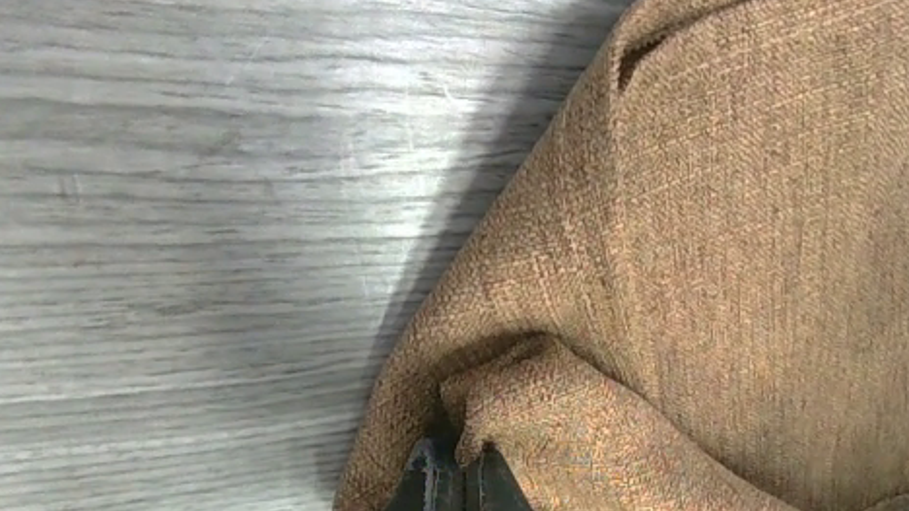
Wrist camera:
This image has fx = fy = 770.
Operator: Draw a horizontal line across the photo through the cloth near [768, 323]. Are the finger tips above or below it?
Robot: In the photo, the finger tips are below the cloth near [768, 323].
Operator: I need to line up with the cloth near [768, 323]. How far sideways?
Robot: The lateral offset of the cloth near [768, 323] from the gripper fingertips is 7.2 centimeters to the right.
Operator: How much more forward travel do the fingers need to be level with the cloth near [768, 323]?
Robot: The axial distance from the jaws to the cloth near [768, 323] is 4.1 centimeters.
